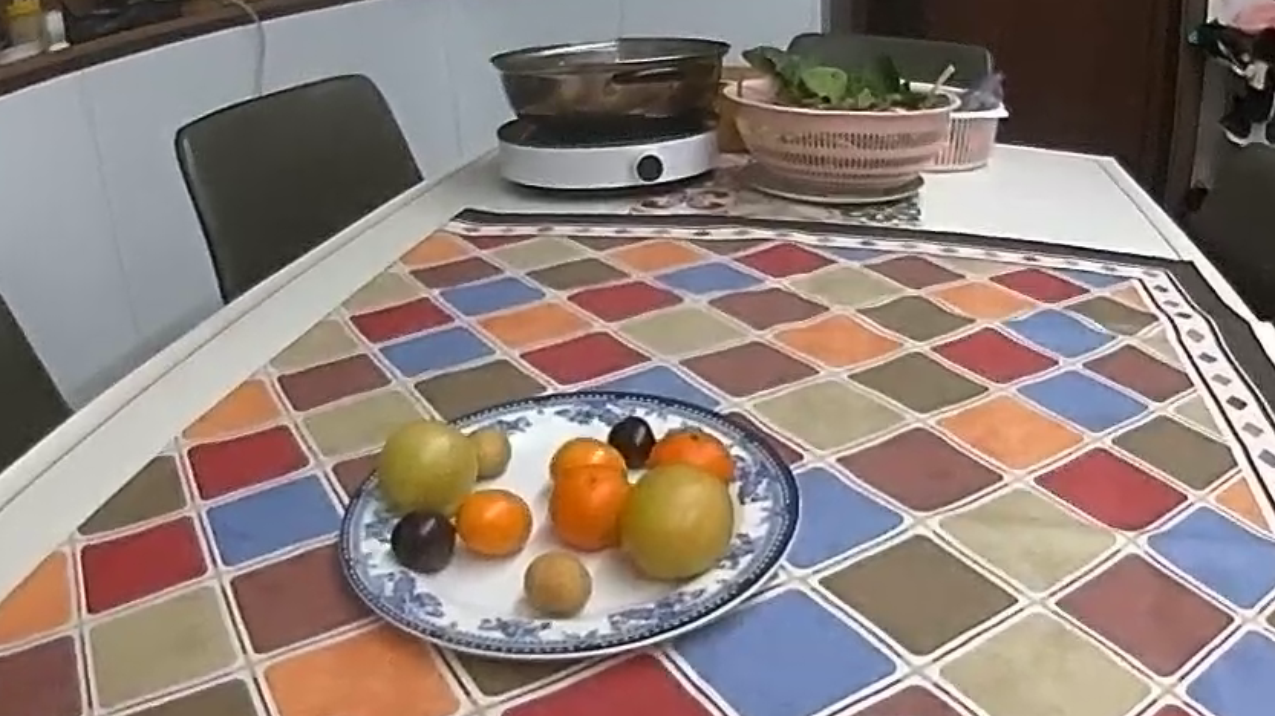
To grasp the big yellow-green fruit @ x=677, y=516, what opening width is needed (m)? Maybe 0.048 meters.
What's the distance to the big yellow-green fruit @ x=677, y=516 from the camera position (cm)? Looks like 39.2 centimeters.
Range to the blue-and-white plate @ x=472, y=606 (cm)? I'd say 40.1 centimeters.
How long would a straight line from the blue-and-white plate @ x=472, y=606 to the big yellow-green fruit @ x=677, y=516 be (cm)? approx 9.6 centimeters
